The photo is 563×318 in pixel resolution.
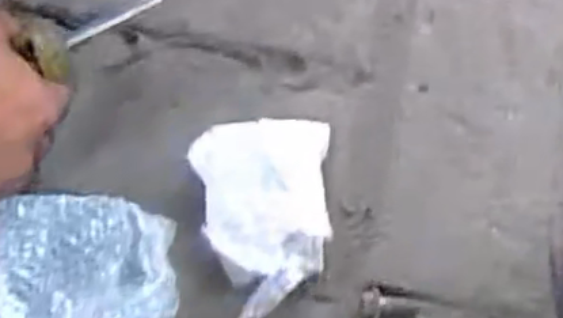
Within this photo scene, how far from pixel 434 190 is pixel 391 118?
0.143 ft

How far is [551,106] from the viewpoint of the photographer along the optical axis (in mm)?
469

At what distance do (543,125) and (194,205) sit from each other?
0.615 feet

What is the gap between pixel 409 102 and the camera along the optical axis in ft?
1.52

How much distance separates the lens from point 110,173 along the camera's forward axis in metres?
0.44

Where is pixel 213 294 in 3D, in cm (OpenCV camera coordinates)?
(-3.3, 6.6, 43.5)

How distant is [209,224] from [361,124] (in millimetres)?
95

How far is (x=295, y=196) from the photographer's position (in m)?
0.43

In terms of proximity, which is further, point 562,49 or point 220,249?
point 562,49

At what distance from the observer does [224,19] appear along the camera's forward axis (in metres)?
0.47

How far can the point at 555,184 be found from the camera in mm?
459

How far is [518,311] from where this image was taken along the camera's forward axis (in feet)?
1.45

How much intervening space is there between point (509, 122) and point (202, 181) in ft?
0.54

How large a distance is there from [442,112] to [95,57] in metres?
0.18

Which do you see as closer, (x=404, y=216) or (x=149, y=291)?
(x=149, y=291)

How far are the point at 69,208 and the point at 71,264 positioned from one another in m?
0.03

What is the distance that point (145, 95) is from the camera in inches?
18.00

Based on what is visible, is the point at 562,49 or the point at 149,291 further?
the point at 562,49

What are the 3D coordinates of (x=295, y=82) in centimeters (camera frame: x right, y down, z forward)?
(0.7, -4.0, 46.4)

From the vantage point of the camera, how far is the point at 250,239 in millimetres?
429

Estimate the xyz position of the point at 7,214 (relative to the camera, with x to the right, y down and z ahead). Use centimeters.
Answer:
(-12.9, 2.6, 42.3)
